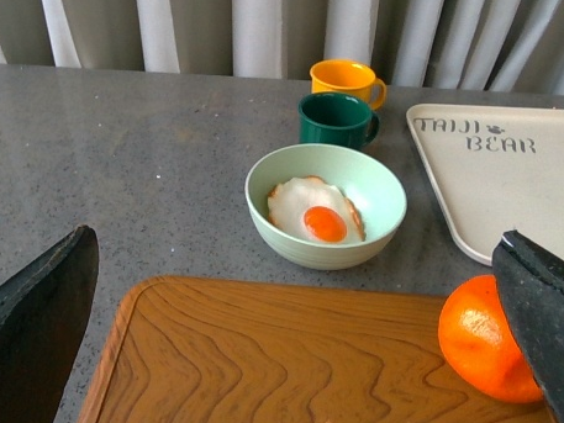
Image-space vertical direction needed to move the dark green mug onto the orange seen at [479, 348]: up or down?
down
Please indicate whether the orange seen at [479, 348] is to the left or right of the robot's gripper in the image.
right
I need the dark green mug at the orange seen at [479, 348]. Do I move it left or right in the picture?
right
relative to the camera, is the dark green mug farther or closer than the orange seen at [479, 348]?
farther
